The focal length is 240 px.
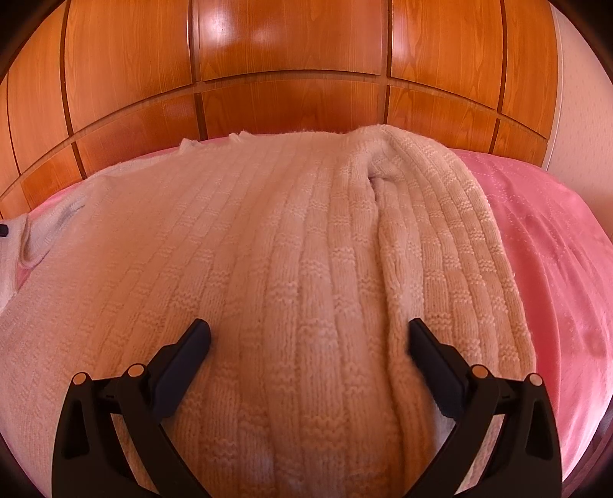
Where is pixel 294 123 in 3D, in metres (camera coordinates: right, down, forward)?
(-0.025, -0.277, 0.437)

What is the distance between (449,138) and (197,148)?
586mm

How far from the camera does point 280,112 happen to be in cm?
41.7

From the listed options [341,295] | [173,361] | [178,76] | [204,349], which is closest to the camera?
[173,361]

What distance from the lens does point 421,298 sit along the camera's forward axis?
116mm

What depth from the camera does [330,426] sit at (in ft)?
0.240

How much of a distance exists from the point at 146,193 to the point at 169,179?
35 mm

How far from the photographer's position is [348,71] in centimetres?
36.7

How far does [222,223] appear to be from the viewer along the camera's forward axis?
17.2cm

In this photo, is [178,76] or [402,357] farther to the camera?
[178,76]

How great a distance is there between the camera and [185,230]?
16.8 cm

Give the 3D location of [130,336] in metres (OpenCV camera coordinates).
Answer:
(-0.097, 0.044, 0.097)

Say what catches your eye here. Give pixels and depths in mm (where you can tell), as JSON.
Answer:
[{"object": "wooden panelled headboard", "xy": [291, 65], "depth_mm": 350}, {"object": "cream knitted sweater", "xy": [291, 238], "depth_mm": 157}, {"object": "pale wall strip", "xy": [575, 96]}, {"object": "pink bed cover", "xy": [544, 238]}]

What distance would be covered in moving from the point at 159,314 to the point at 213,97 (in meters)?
0.453

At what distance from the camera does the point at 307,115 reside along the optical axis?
428 mm

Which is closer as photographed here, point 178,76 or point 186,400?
point 186,400

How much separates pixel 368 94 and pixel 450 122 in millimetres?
237

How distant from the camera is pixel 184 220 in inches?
7.01
